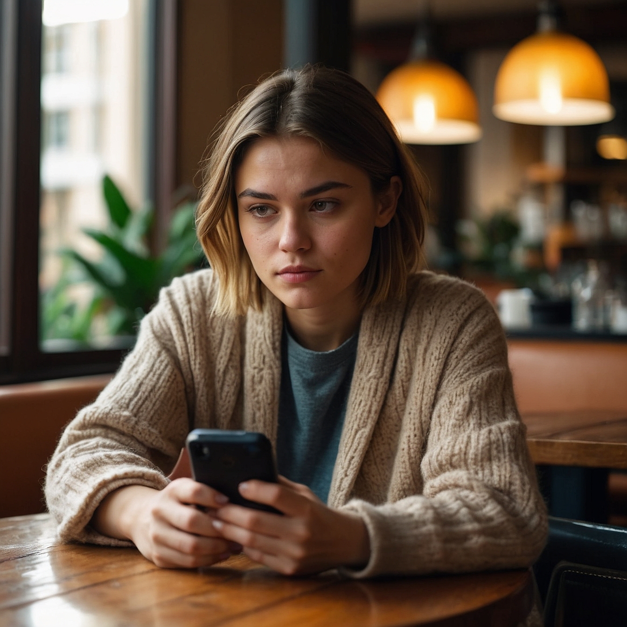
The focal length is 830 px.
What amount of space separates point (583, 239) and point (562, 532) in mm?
6068

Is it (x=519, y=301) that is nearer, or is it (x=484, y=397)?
(x=484, y=397)

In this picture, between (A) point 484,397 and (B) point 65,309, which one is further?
(B) point 65,309

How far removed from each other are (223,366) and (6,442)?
0.54 meters

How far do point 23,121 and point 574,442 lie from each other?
1984mm

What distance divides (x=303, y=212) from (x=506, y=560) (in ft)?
1.90

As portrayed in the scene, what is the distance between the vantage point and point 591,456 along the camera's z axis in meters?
1.77

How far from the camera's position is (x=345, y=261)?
51.8 inches

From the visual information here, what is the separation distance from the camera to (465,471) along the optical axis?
114 cm

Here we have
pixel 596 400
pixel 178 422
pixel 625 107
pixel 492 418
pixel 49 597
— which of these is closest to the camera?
pixel 49 597

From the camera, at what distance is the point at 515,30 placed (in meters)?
7.11

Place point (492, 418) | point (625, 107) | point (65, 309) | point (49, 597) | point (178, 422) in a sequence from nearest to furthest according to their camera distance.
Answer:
point (49, 597), point (492, 418), point (178, 422), point (65, 309), point (625, 107)

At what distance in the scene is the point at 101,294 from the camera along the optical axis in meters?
3.23

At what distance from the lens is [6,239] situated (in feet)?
8.86

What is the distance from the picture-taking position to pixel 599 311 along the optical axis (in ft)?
11.9

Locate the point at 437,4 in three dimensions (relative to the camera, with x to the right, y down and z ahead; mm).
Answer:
(1019, -2543, 6855)

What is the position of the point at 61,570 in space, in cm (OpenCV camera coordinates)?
(-31, 32, 103)

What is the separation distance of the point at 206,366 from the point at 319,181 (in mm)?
420

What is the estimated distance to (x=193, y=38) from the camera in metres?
3.78

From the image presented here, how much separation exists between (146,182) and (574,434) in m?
2.49

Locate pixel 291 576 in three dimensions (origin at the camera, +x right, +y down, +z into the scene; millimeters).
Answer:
(-26, 312, 986)

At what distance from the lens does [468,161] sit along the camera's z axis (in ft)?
26.6

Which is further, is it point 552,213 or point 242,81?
point 552,213
